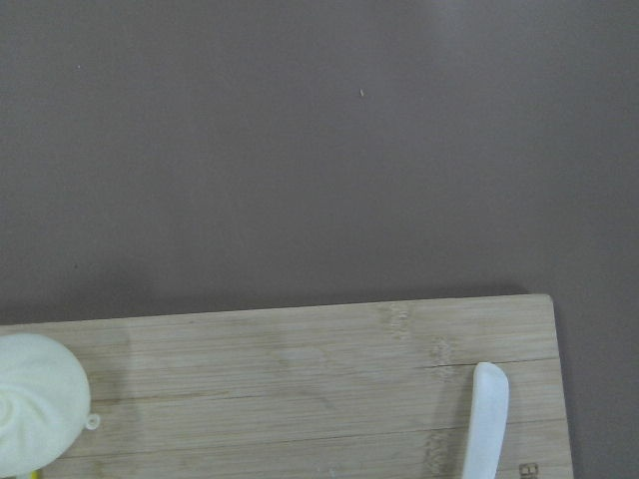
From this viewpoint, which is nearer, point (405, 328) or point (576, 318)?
point (405, 328)

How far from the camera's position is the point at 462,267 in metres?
0.264

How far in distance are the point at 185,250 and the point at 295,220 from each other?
6.2 cm

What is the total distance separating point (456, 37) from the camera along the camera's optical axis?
0.934 ft

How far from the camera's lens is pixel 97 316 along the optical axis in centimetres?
24.3

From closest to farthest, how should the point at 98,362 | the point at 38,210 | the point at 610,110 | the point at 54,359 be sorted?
the point at 54,359
the point at 98,362
the point at 38,210
the point at 610,110

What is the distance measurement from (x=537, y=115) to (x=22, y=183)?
0.977 ft

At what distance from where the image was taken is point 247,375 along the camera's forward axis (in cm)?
23.3

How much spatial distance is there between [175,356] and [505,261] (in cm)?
18.8

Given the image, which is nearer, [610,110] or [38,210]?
[38,210]

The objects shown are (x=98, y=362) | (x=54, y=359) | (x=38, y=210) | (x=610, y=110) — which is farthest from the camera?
(x=610, y=110)

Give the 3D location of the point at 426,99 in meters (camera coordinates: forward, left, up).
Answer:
(0.277, -0.064, 0.085)

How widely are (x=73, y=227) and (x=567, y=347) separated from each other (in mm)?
281

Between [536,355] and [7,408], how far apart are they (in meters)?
0.248

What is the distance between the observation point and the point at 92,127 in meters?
0.258

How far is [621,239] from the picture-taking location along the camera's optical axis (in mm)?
274

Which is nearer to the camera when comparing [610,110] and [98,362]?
[98,362]

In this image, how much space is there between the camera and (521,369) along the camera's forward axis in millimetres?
245

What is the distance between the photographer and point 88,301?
244mm

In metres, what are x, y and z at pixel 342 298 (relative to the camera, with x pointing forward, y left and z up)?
(0.256, -0.013, -0.031)

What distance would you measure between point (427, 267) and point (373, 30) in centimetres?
14.7

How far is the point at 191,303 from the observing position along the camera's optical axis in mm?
249

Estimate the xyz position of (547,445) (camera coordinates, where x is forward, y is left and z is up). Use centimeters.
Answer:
(24.0, -11.8, -10.6)
